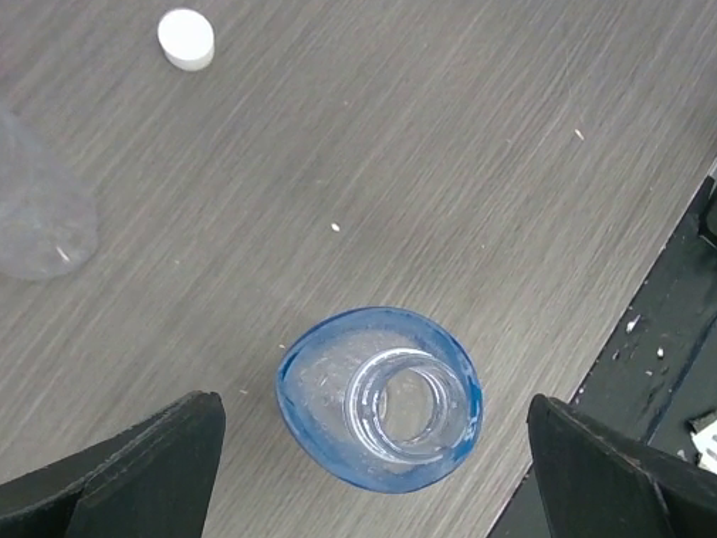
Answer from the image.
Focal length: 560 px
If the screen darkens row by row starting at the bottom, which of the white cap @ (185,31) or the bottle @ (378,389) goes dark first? the bottle
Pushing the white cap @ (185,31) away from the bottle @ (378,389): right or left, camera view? left
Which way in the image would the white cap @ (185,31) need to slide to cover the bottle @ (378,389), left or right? right
